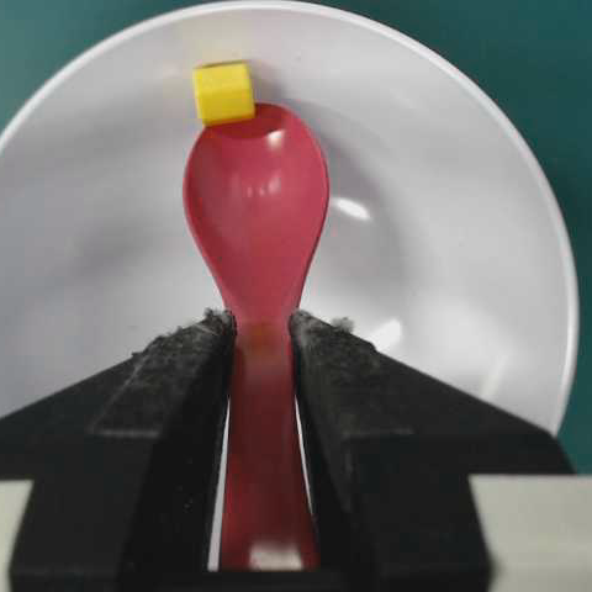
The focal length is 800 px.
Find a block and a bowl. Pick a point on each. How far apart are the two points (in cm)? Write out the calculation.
Block: at (223, 91), depth ≈ 21.0 cm
Bowl: at (442, 247), depth ≈ 22.9 cm
Offset in the image plane ≈ 7.3 cm
Depth offset = 22.9 - 21.0 = 1.9 cm
Distance = √(offset in the image plane² + depth offset²) = √(7.3² + 1.9²) = 7.5 cm
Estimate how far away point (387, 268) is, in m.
0.241
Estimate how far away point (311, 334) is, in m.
0.136
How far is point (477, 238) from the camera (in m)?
0.218
